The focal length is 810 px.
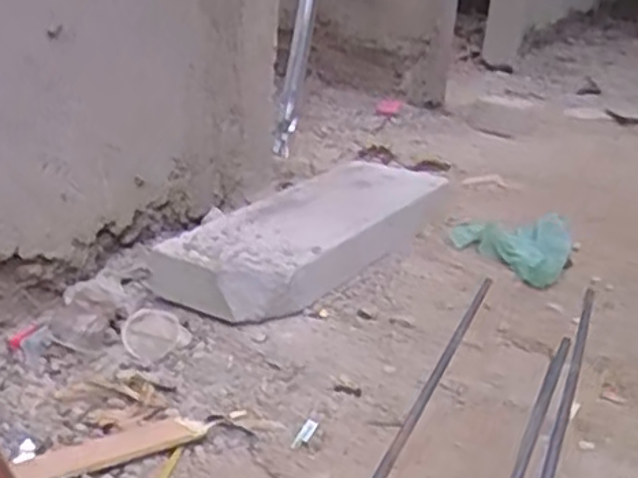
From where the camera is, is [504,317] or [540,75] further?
[540,75]

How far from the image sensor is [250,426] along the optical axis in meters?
0.861

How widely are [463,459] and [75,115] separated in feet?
1.944

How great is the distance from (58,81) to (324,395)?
0.474m

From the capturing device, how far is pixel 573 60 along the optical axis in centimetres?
269.3

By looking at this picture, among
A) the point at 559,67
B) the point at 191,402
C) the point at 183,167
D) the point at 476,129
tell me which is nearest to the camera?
the point at 191,402

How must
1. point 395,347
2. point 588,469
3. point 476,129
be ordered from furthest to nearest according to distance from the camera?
point 476,129 > point 395,347 > point 588,469

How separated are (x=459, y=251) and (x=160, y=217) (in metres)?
0.487

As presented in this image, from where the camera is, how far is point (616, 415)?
901 millimetres

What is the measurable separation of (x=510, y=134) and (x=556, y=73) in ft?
2.912

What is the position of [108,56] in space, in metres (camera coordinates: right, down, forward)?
(-0.260, -0.225, 0.994)

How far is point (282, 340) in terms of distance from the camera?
1.033 metres

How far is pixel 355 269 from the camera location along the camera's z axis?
1225 mm

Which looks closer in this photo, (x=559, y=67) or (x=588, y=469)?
(x=588, y=469)

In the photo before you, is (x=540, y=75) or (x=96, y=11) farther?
(x=540, y=75)

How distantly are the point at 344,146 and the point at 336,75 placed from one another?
0.382m

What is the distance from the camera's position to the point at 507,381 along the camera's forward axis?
948 mm

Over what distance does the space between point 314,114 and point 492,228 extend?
942mm

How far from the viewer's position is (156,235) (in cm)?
120.0

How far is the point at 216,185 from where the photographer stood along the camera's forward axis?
4.295 feet

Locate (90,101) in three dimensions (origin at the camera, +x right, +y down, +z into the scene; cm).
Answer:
(-27.8, -16.7, 97.9)

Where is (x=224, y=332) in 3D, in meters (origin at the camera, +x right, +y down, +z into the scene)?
(-0.123, 0.122, 1.052)

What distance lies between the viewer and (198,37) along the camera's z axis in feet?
3.821
